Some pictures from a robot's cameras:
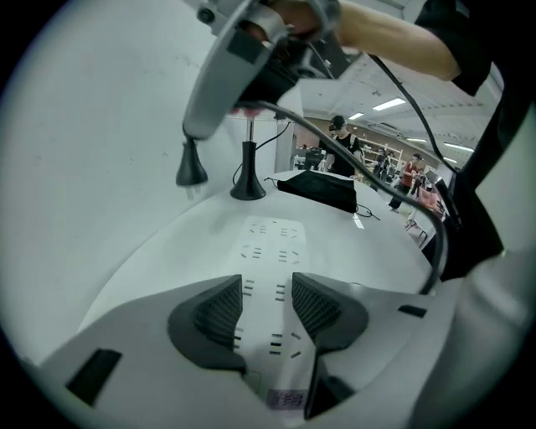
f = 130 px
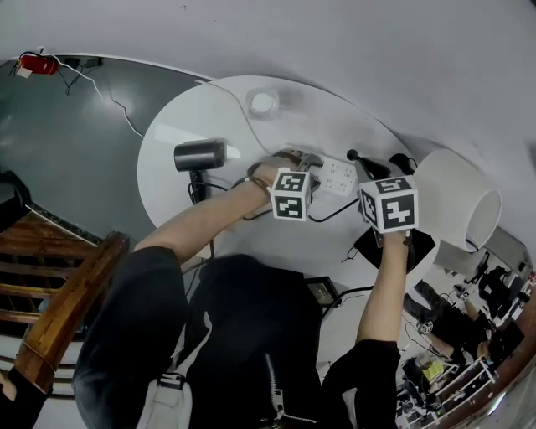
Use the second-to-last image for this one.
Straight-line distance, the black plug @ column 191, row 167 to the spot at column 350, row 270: nine inches.
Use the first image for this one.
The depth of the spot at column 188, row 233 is eight inches.
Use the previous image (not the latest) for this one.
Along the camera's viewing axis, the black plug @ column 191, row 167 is three inches out.
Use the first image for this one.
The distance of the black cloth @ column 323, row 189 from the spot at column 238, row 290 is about fifteen inches.
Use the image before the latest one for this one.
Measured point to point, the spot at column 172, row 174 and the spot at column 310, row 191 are fourteen inches apart.
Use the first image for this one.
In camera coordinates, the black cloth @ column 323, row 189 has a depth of fifteen inches.
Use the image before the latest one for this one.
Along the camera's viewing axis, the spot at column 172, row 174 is eight inches out.
